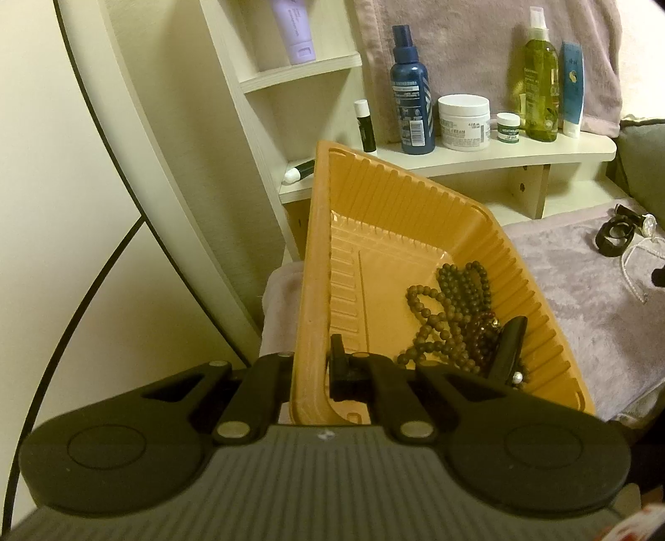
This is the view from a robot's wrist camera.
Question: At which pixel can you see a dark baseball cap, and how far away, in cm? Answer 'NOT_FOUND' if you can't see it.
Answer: NOT_FOUND

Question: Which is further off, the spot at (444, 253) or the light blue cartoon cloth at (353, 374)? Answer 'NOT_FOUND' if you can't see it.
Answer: NOT_FOUND

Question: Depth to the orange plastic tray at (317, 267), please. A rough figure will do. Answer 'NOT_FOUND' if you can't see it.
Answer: 14 cm

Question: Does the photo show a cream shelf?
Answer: yes

